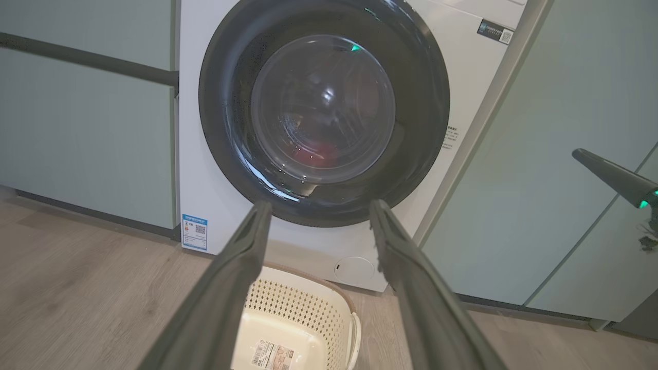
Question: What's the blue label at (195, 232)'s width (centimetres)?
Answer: 7.5 centimetres

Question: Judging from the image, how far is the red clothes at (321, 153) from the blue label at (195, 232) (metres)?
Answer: 0.417 metres

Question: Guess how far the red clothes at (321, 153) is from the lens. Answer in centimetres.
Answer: 58.2 centimetres

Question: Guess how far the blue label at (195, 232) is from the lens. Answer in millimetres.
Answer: 688 millimetres

